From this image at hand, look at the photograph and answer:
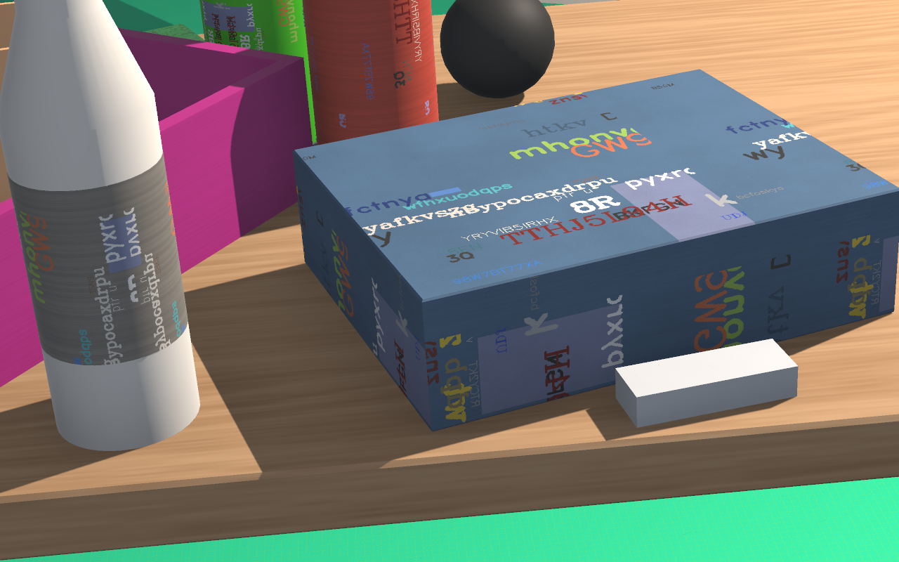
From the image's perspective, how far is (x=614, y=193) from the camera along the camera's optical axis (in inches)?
28.55

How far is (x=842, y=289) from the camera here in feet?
2.370

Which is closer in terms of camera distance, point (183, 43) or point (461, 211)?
point (461, 211)

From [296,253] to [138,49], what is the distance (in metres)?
0.172

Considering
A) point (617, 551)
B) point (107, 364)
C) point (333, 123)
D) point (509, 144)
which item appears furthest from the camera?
point (617, 551)

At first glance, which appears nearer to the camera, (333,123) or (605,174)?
(605,174)

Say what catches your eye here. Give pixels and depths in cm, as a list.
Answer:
- ball (497, 45): 96.5 cm
- box (589, 240): 68.4 cm

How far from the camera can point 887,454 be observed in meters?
0.670

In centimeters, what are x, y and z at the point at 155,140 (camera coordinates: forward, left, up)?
(64.1, 11.3, 5.4)

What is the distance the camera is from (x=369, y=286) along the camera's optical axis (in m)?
0.715

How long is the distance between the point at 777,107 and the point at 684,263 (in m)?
0.313

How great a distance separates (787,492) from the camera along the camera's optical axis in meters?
2.089

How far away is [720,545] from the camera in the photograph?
200.0cm

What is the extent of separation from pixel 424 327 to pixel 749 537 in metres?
1.440

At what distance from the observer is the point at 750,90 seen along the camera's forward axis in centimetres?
99.5

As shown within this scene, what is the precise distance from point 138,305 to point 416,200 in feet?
0.463

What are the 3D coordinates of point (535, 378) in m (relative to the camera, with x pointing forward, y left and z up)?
(0.681, -0.035, -0.040)

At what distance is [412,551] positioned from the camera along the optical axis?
202.7 centimetres
